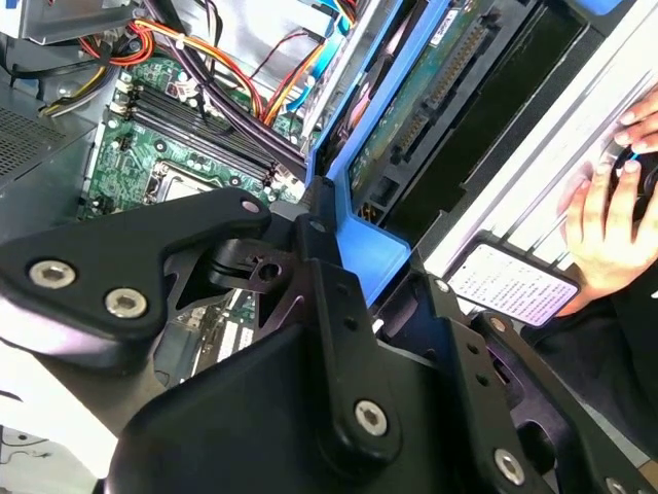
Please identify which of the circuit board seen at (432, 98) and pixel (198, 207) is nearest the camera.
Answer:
pixel (198, 207)
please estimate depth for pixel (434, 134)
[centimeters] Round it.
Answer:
13
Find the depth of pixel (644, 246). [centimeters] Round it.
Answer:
38
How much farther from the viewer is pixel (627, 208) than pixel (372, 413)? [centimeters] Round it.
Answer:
31
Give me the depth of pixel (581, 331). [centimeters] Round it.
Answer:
59
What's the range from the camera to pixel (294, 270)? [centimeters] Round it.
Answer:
11
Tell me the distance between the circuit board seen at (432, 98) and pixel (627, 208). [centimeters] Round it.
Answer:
36
